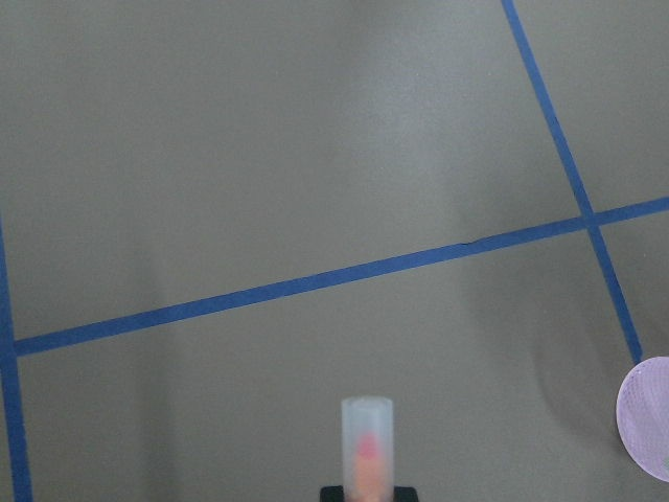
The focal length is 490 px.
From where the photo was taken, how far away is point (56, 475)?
0.282 meters

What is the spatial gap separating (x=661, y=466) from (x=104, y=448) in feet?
1.178

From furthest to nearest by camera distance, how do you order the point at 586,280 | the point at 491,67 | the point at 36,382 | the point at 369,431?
the point at 491,67 → the point at 586,280 → the point at 36,382 → the point at 369,431

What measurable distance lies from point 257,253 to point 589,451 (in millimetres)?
257

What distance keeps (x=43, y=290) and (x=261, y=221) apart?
0.143 meters

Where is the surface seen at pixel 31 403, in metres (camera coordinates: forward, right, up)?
(0.289, -0.181, -0.090)

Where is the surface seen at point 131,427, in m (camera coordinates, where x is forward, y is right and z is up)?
(0.293, -0.123, -0.105)

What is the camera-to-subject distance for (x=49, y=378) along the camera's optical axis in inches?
11.55

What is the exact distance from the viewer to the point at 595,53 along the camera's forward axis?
1.292 feet

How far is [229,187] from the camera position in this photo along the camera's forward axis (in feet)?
1.092

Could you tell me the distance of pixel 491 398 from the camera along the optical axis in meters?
0.322

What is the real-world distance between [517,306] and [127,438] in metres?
0.267

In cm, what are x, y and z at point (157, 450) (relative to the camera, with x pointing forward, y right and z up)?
(29.2, -10.7, -11.9)

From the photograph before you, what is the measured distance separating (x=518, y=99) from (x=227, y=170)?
0.751 ft

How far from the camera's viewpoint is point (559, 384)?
33.0 centimetres

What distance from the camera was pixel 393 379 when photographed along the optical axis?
0.317 metres

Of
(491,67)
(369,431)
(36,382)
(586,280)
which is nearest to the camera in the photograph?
(369,431)

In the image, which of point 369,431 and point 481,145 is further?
point 481,145

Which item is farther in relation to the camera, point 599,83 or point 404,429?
point 599,83

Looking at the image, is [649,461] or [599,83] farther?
[599,83]

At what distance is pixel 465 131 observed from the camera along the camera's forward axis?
0.364 metres

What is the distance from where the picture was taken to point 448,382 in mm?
321

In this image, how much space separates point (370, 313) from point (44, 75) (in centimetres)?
27.8
